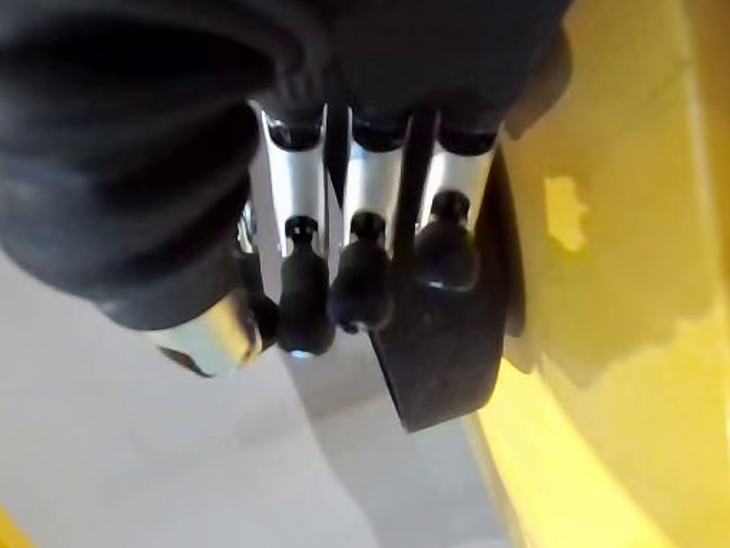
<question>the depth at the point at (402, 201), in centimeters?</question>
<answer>12.9 centimeters.</answer>
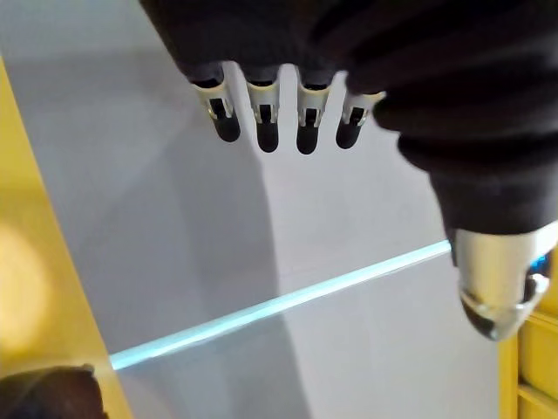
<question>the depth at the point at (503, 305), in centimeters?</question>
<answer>6.8 centimeters.</answer>
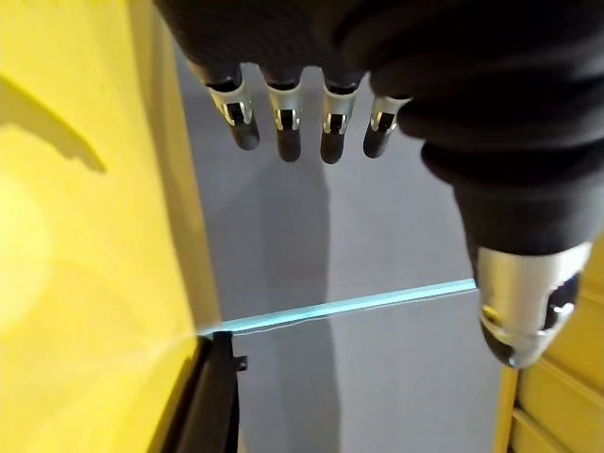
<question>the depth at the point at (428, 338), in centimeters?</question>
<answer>82.0 centimeters.</answer>
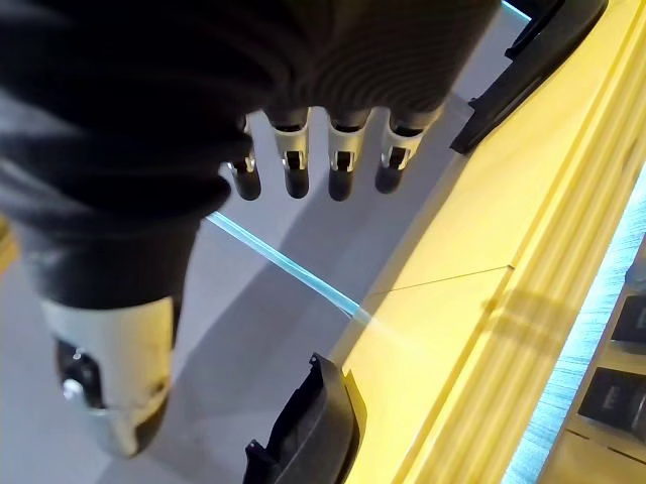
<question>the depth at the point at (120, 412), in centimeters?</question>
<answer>8.4 centimeters.</answer>
